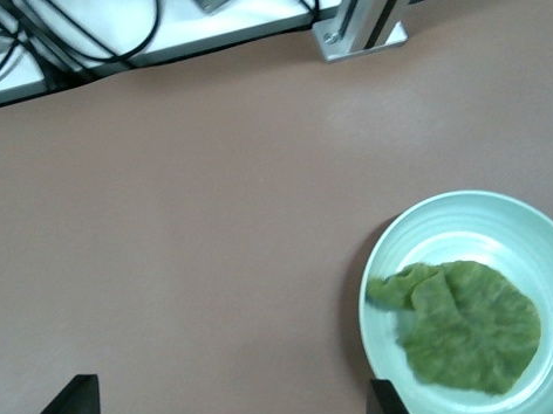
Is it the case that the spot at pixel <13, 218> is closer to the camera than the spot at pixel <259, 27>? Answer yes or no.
Yes.
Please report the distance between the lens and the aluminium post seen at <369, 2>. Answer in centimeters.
Roughly 36.0 centimeters.
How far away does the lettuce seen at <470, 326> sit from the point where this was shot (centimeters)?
Roughly 35.6 centimeters.
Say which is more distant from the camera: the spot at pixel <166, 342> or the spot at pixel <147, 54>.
The spot at pixel <147, 54>.
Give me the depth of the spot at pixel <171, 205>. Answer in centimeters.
Roughly 37.3 centimeters.
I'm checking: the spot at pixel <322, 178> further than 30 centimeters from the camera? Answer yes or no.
Yes.
